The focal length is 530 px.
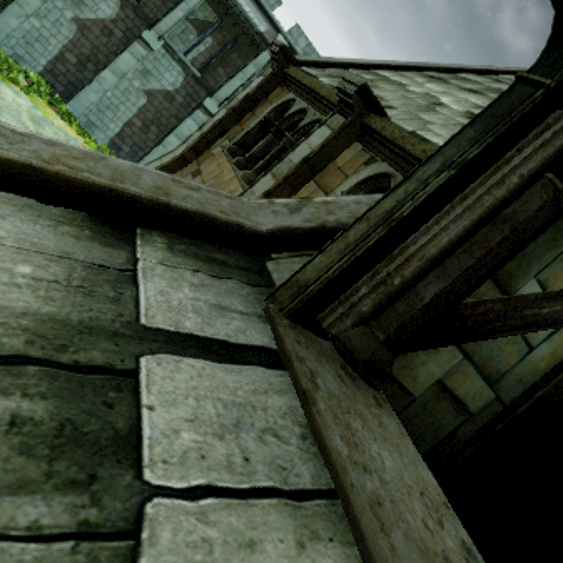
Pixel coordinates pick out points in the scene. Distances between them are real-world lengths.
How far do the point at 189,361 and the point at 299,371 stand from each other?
48cm

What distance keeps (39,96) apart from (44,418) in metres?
25.0

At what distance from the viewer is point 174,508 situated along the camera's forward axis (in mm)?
1592

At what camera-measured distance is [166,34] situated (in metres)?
25.5

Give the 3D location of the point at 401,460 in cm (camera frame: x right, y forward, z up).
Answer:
(54, 229, -79)

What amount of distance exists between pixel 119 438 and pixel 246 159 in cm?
962

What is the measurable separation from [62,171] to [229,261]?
993 millimetres

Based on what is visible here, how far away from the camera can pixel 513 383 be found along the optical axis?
3674 millimetres

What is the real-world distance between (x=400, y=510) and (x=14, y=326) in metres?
1.56

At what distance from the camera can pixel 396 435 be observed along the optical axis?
251 cm

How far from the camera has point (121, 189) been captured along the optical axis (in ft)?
10.5

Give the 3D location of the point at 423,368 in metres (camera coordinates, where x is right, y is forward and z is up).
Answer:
(0.95, 3.39, -0.57)

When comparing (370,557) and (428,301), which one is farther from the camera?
(428,301)

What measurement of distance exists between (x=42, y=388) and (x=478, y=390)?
2802 millimetres

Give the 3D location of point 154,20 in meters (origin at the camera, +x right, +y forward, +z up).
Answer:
(-5.35, 25.57, 11.61)

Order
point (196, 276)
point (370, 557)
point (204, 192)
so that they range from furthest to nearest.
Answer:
point (204, 192) > point (196, 276) > point (370, 557)

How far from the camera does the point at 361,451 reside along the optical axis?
210 centimetres

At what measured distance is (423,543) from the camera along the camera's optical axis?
1804 millimetres

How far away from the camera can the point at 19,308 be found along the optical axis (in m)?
2.25

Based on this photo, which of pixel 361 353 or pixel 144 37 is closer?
pixel 361 353

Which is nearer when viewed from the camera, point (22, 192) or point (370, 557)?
point (370, 557)

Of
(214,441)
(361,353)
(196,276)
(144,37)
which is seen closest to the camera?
(214,441)

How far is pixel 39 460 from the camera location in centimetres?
163
